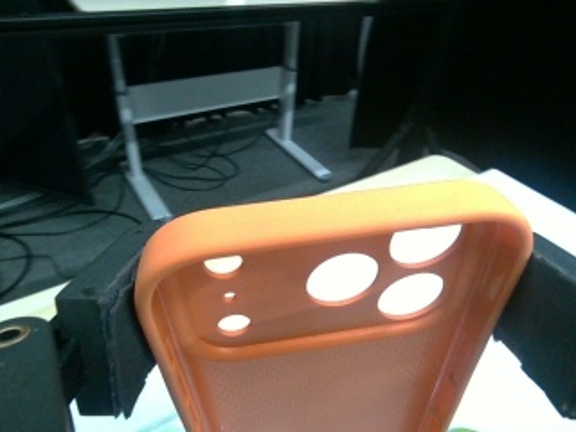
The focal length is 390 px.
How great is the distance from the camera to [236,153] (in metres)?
1.886

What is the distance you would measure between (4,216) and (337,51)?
1917mm

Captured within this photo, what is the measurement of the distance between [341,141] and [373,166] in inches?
17.15

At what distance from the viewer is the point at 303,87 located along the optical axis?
236.2cm

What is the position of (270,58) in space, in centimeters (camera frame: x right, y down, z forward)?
(-8.3, -76.7, 190.3)

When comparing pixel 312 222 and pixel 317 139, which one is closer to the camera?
pixel 312 222

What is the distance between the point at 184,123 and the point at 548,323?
2.141 metres

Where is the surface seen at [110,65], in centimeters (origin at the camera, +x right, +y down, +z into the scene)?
(-61.3, -52.0, 135.2)

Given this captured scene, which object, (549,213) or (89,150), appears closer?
(549,213)

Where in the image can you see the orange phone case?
[333, 297]

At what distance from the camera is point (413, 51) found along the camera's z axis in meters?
1.492

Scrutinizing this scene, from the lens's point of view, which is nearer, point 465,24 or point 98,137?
point 465,24

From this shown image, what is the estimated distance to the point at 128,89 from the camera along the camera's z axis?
144.7 cm

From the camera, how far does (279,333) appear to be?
0.282ft

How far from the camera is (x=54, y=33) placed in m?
0.751

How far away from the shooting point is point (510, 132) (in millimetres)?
1257

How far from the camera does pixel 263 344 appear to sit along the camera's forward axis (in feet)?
0.286
